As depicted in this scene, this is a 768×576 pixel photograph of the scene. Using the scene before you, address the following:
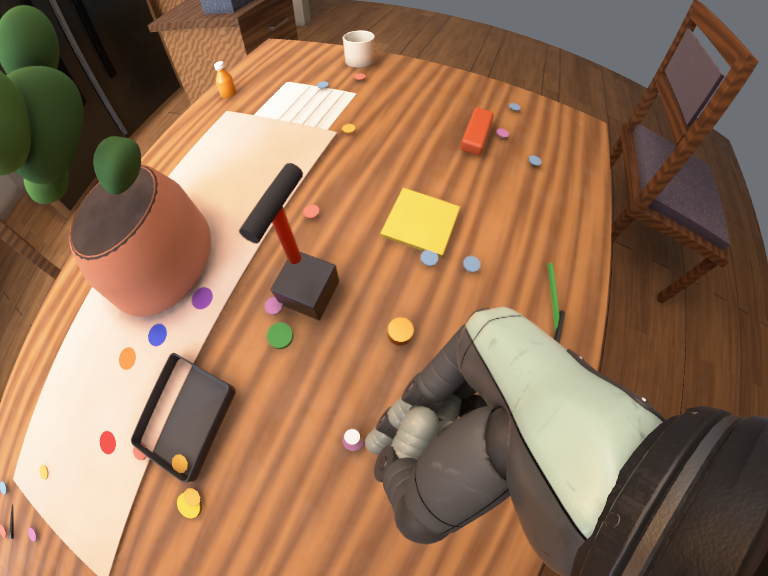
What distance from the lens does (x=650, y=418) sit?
0.209 ft

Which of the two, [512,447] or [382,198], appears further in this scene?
[382,198]

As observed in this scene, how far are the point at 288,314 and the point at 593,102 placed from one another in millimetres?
2656

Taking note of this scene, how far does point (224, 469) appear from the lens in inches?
18.82

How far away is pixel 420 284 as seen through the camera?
617 mm

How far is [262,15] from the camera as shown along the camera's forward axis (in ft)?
4.373

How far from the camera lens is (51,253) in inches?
59.03

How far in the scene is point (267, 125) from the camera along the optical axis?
30.87 inches

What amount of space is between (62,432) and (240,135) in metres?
0.778

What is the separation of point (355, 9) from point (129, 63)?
6.809 feet

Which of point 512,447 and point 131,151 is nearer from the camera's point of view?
point 512,447

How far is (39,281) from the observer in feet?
4.661

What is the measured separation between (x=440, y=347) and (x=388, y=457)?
1.444ft

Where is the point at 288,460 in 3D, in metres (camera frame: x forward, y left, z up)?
(0.490, 0.145, -0.263)

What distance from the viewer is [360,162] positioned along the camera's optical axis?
2.418 ft

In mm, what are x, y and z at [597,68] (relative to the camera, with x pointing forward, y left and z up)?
(2338, -1867, 1919)

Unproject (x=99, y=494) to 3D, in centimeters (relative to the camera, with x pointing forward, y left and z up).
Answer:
(42.6, 51.3, -37.3)

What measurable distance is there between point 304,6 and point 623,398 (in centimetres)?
333.0

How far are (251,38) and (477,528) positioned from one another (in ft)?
6.477

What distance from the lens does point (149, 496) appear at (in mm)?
445

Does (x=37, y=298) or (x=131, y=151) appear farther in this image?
(x=37, y=298)

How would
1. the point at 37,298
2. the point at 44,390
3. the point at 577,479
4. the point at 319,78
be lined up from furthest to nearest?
1. the point at 37,298
2. the point at 319,78
3. the point at 44,390
4. the point at 577,479

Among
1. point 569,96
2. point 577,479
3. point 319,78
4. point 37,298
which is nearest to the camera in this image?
point 577,479
